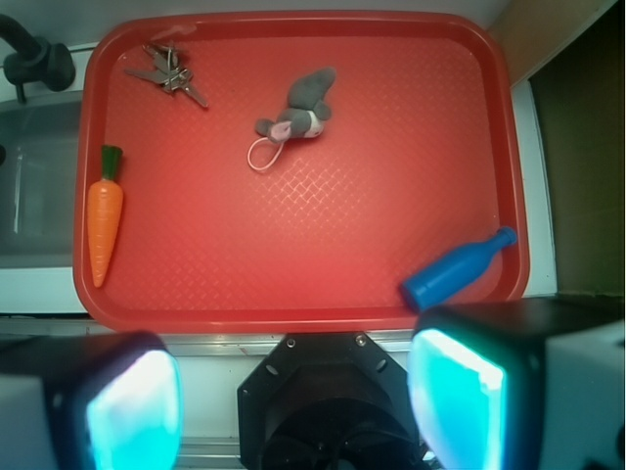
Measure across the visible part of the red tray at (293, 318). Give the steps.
Real size: about 41.8 cm
Edges: (77, 175), (518, 170)
Size in pixels = sqrt((518 - 77)^2 + (175 - 170)^2) = 441 px
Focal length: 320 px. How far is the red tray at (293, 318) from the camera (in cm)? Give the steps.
Distance = focal length * real size / size in pixels = 320 * 41.8 / 441 = 30.3 cm
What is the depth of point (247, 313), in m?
0.293
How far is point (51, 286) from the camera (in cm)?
30.7
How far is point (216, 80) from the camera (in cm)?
31.5
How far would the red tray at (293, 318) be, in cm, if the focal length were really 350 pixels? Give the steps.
Distance = focal length * real size / size in pixels = 350 * 41.8 / 441 = 33.2 cm
